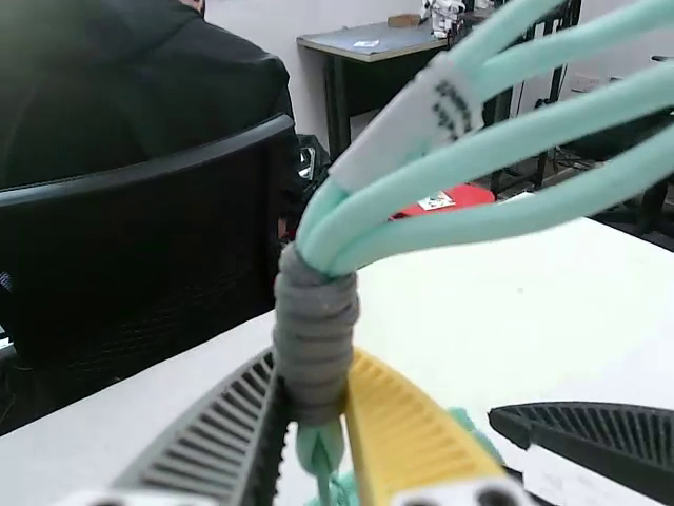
(1) distance from camera to the spot at pixel <123, 248>? Use centimetres. No need to be exact. Just the number.
Solution: 61
(2) Camera-to-spot at pixel <491, 400> range? Use centimetres. No need to be exact. Just the number.
Solution: 44
(3) Which object lies further away from the lens, the spot at pixel <231, 257> or the spot at pixel <428, 353>?
Solution: spot at pixel <231, 257>
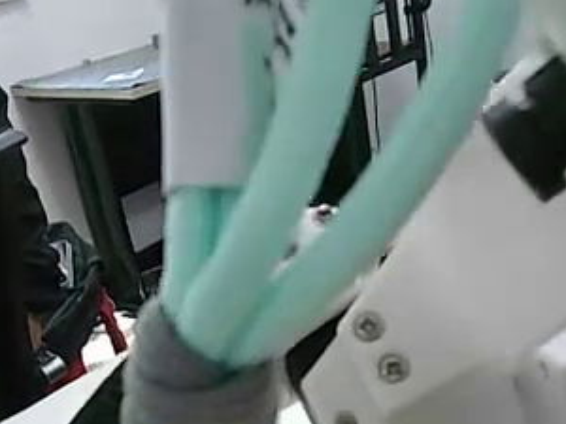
(4) distance from camera to the spot at pixel <19, 236>? Use centimetres. No need to be exact. Just the number.
Solution: 83
(5) Camera-to-spot at pixel <189, 406> range? Use centimetres. No need to be exact. Just the number.
Solution: 10
(6) Which object lies further away from the lens, the spot at pixel <266, 272> or the spot at pixel <40, 51>?
Solution: spot at pixel <40, 51>
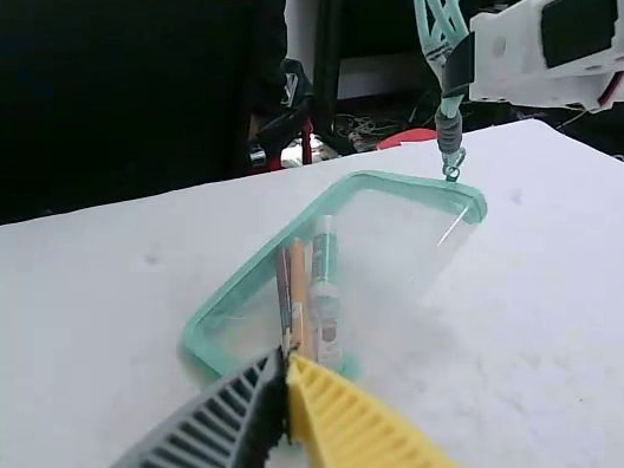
(7) distance from camera to the spot at pixel <299, 379>? Use centimetres. No need to be exact. Just the number.
Solution: 13
(8) Camera-to-spot at pixel <557, 286> range? Use centimetres. No need to be exact. Just the number.
Solution: 44
(9) Which object lies further away from the lens, the spot at pixel <136, 82> or the spot at pixel <77, 431>?
Solution: spot at pixel <136, 82>
